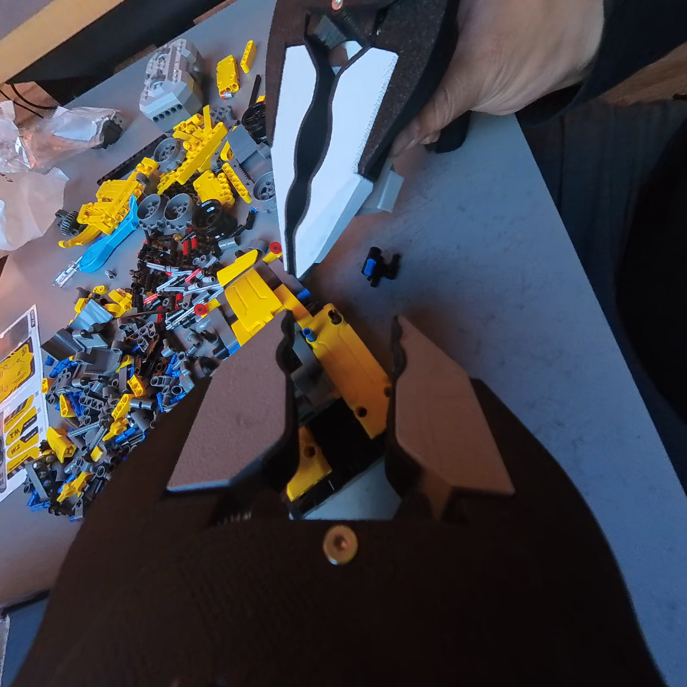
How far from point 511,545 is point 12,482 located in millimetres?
372

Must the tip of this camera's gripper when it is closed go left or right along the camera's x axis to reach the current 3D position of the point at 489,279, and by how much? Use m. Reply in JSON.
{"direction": "right", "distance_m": 0.085}

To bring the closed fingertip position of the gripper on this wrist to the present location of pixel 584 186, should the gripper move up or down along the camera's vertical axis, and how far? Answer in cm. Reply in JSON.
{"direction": "up", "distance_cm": 12.1}

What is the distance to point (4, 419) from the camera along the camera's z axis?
272 millimetres

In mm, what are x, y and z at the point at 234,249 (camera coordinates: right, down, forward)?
(-92, -79, 244)

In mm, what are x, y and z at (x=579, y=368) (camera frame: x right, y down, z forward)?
(115, 12, 140)

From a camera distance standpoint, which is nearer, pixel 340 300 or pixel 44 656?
pixel 44 656

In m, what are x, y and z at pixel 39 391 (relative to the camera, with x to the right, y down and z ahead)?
(-0.282, 0.045, 0.267)

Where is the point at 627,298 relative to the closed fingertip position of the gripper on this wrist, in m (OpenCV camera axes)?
(0.216, -0.019, 0.067)

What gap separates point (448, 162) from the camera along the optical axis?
0.659 feet

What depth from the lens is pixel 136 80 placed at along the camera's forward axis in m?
0.41

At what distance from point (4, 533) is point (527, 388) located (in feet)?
1.28

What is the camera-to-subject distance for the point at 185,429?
0.246 ft

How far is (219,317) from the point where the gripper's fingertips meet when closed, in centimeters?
7.9

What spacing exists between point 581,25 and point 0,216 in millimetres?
454

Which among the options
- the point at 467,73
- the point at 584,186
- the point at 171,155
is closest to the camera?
the point at 467,73

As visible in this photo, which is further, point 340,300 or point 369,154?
point 340,300

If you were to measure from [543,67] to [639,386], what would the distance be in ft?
0.69

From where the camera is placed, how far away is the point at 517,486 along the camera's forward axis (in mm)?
63

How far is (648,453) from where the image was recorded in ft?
0.40

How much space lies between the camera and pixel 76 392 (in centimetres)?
24.6

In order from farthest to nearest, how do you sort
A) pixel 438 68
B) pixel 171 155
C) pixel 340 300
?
pixel 171 155, pixel 340 300, pixel 438 68

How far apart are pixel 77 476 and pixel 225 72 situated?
0.42m

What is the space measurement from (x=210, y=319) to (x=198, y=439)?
0.12 m

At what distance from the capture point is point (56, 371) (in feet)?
0.86

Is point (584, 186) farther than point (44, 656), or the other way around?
point (584, 186)

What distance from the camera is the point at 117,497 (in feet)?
0.20
